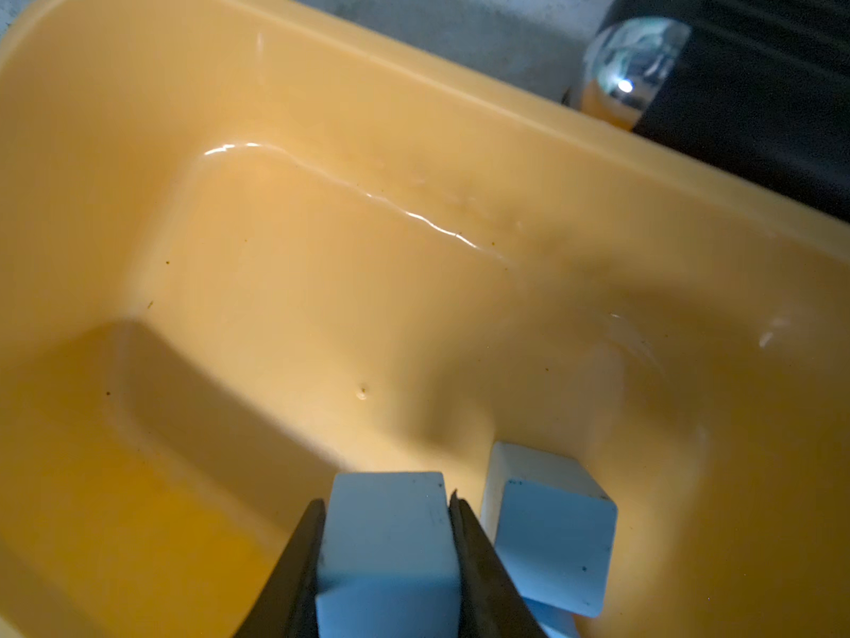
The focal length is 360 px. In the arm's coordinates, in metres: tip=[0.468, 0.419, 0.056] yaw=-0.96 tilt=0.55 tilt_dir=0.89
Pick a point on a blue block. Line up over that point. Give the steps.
Blue block: at (390, 586)
Where the gripper would land: (384, 519)
Offset right in the picture ≈ 0.006 m
Offset up in the picture ≈ 0.003 m
Picture right, in the arm's axes = (cos(yaw), sin(yaw)) = (cos(-0.96), sin(-0.96)) = (0.574, -0.819)
Picture up, in the arm's axes = (-sin(yaw), cos(yaw)) = (0.819, 0.574)
Move = offset right * picture right + offset up * picture up = 0.006 * (0.574, -0.819) + 0.003 * (0.819, 0.574) = (0.006, -0.003) m
New position = tip + move = (0.468, 0.419) + (0.006, -0.003) = (0.474, 0.416) m
Length of the move = sqrt(0.006^2 + (-0.003)^2) = 0.007 m
Lined up before the move (within 0.02 m)? 0.007 < 0.02, so yes
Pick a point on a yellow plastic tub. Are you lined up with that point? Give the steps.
Yellow plastic tub: at (280, 258)
Where the gripper would land: (384, 519)
Offset right in the picture ≈ -0.050 m
Offset up in the picture ≈ 0.075 m
Picture right, in the arm's axes = (cos(yaw), sin(yaw)) = (cos(-0.96), sin(-0.96)) = (0.574, -0.819)
Picture up, in the arm's axes = (-sin(yaw), cos(yaw)) = (0.819, 0.574)
Move = offset right * picture right + offset up * picture up = -0.050 * (0.574, -0.819) + 0.075 * (0.819, 0.574) = (0.033, 0.084) m
New position = tip + move = (0.468, 0.419) + (0.033, 0.084) = (0.501, 0.503) m
Length of the move = sqrt(0.033^2 + 0.084^2) = 0.090 m
Lined up (within 0.02 m)? 0.090 >= 0.02, so no
